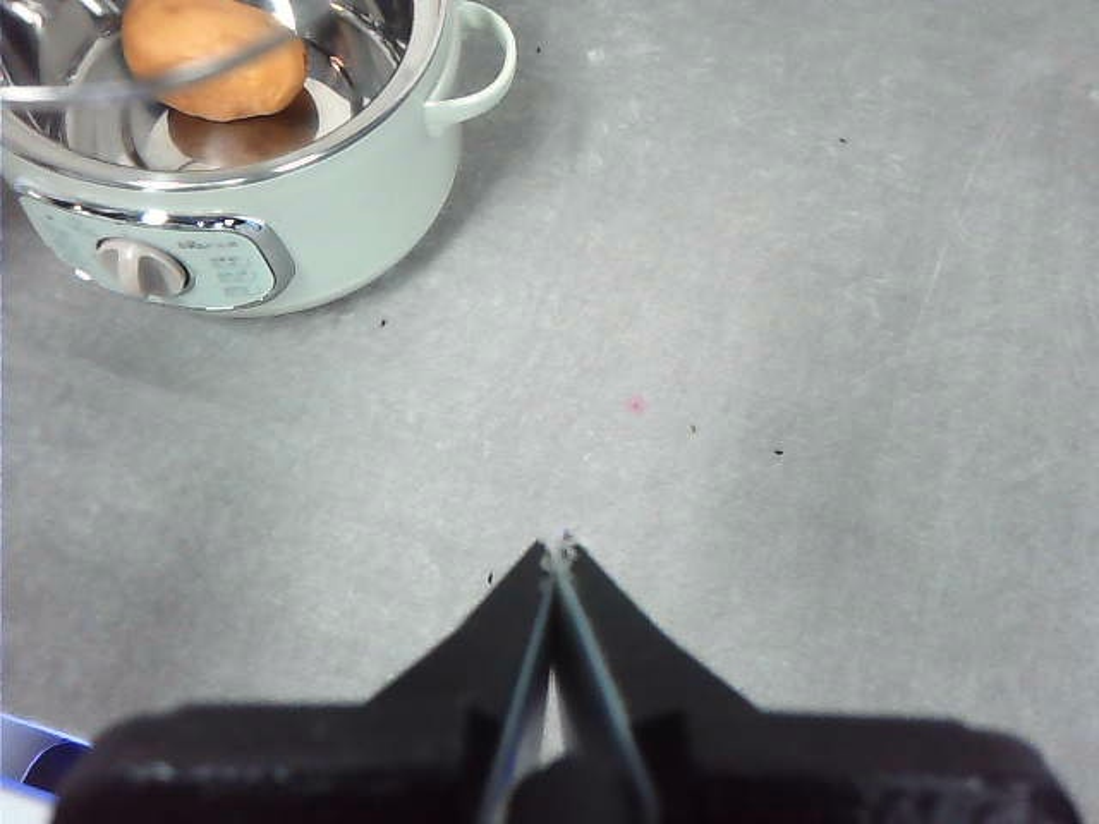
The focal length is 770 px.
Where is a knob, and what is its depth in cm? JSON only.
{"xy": [143, 270], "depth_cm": 36.3}
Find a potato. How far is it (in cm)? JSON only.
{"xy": [169, 35], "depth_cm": 38.8}
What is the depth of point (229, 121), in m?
0.43
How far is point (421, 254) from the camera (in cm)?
48.9
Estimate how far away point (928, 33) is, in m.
0.61
